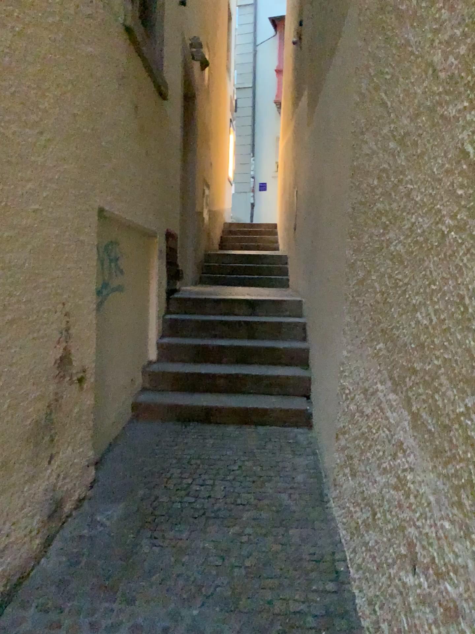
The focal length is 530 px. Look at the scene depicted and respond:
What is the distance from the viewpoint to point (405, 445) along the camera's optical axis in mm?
1368

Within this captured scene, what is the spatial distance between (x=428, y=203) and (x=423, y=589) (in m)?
0.89

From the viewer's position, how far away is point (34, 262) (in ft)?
6.76

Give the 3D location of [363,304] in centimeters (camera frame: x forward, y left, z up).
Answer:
(207, -50, 2)

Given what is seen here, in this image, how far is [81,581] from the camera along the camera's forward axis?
202cm

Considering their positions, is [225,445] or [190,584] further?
[225,445]

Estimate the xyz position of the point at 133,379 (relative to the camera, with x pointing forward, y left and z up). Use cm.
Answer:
(415, 81, -54)

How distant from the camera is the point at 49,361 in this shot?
226 centimetres

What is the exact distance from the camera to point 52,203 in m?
2.20

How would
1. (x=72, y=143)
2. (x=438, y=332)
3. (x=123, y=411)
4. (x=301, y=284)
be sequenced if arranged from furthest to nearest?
(x=301, y=284) > (x=123, y=411) > (x=72, y=143) > (x=438, y=332)

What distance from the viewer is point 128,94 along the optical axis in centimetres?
341

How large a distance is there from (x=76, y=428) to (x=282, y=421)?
1.73 m

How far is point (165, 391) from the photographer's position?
419 cm

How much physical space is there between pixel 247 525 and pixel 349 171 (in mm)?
1742

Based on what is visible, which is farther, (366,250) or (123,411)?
(123,411)

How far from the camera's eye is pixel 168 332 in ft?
15.9

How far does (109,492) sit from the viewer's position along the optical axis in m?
2.73

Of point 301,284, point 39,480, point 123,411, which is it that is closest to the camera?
point 39,480

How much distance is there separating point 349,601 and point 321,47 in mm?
3456

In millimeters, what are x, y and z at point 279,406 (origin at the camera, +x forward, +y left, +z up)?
(3852, -316, -704)

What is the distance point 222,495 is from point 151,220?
2384mm

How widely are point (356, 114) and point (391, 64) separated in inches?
26.0
